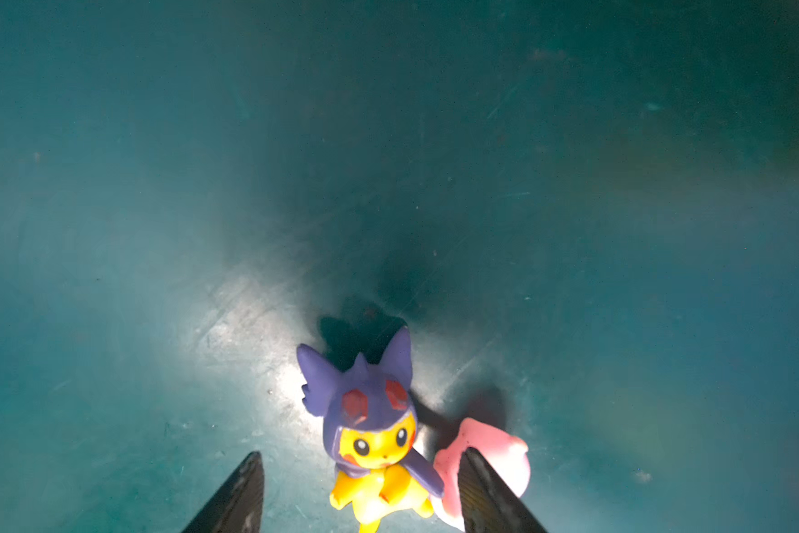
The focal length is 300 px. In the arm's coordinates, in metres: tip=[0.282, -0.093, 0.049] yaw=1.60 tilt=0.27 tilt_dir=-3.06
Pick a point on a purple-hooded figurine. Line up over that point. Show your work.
Purple-hooded figurine: at (373, 441)
Spot straight below the gripper: (357, 443)
Offset right in the image ≈ 0.006 m
Offset up in the image ≈ 0.001 m
Image right, in the arm's axes = (cos(yaw), sin(yaw)) = (cos(1.60), sin(1.60)) = (-0.029, 1.000)
Image up, in the arm's axes = (-sin(yaw), cos(yaw)) = (-1.000, -0.029)
Move = offset right · image right + offset up · image up = 0.006 · (-0.029, 1.000) + 0.001 · (-1.000, -0.029) = (-0.001, 0.006) m
Goal = tip + move = (0.282, -0.093) + (-0.001, 0.006) = (0.281, -0.087) m
Distance to move = √((-0.001)² + 0.006²) = 0.006 m
Lined up before moving (within 0.02 m)? 0.006 < 0.02, so yes
